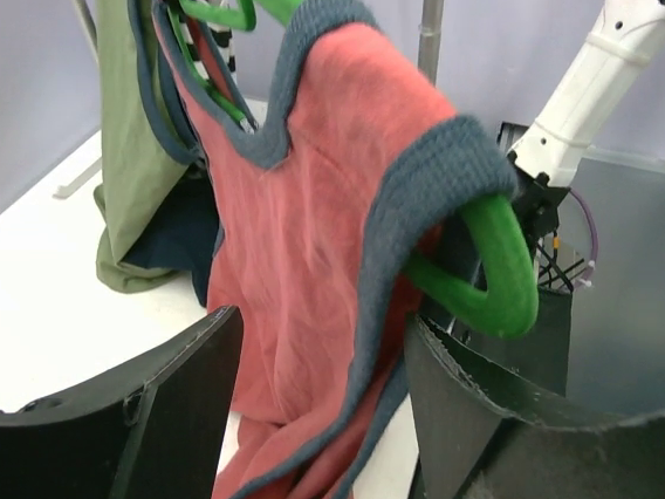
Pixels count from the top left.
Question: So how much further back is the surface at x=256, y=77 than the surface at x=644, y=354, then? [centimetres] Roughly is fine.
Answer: 39 cm

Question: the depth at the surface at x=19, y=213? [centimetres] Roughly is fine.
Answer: 72 cm

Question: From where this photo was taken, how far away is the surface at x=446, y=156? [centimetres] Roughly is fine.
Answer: 11 cm

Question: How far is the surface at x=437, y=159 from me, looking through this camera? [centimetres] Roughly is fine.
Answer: 11 cm

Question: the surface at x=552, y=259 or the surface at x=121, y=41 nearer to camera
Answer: the surface at x=121, y=41

